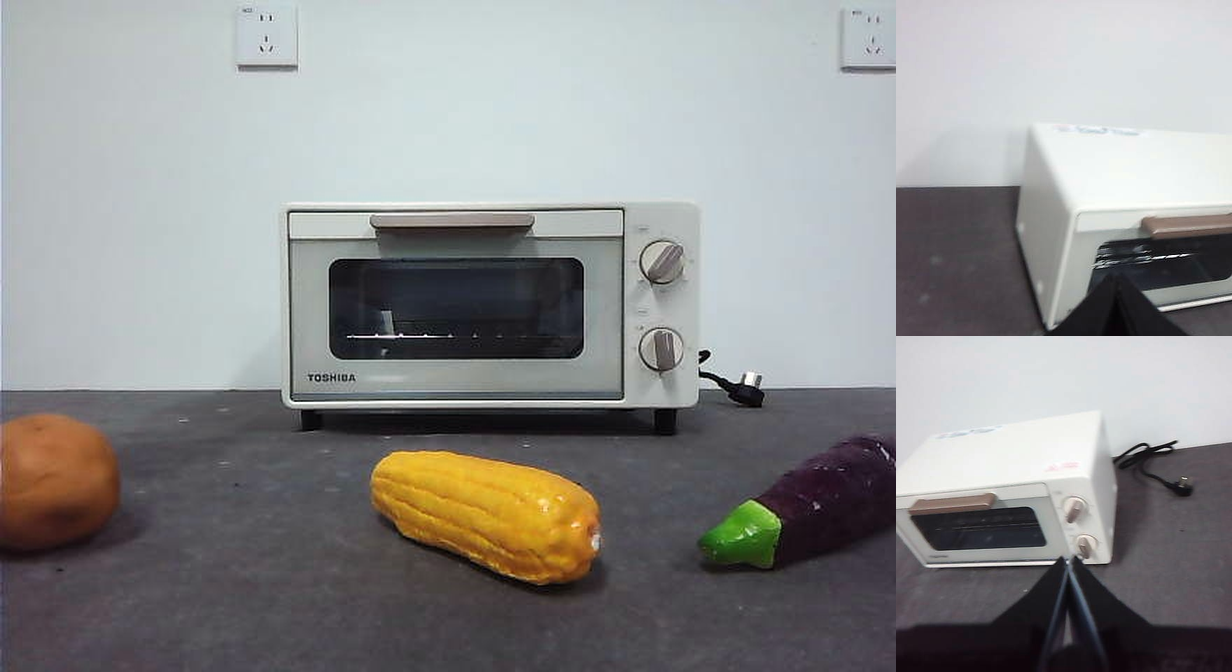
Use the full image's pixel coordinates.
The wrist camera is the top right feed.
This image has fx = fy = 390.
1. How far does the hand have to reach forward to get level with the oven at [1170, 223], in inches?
~10.9 in
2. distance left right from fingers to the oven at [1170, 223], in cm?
Right by 5.7 cm
